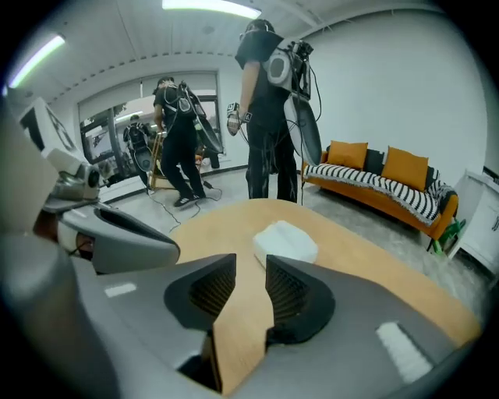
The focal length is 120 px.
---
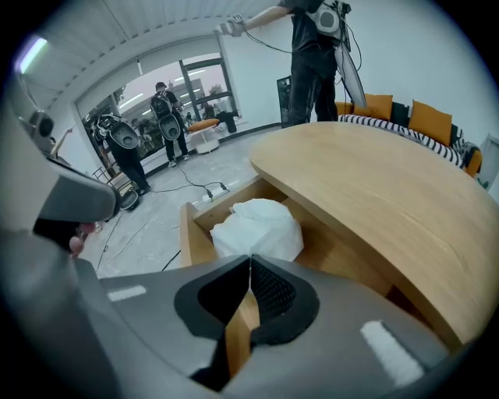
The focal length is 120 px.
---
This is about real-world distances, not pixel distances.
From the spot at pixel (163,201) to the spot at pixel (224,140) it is 195.4 cm.
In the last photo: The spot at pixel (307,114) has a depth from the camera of 61.0 cm.
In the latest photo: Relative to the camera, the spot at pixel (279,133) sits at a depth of 31.4 cm.
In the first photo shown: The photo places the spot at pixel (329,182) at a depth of 111.3 cm.
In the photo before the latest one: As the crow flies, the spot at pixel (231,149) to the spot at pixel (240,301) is 294.3 cm.
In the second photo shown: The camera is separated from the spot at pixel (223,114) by 223.0 cm.
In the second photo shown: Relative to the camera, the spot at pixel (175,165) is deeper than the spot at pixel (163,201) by 92.6 cm.
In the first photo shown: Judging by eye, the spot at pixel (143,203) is 153.1 cm from the camera.
